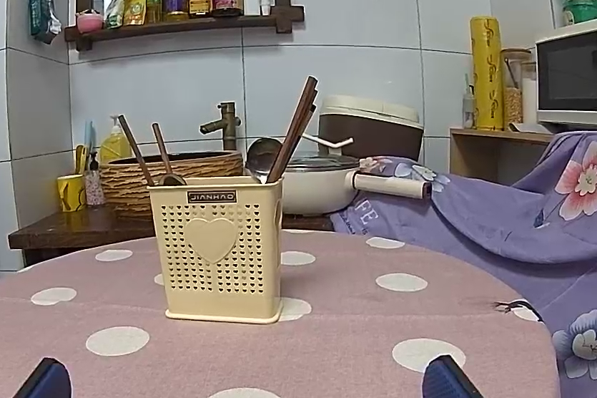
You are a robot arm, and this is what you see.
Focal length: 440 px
width of the cream slotted utensil holder located at (215,226) in scene	13.5cm.
the microwave located at (596,68) camera distance	68.8cm.
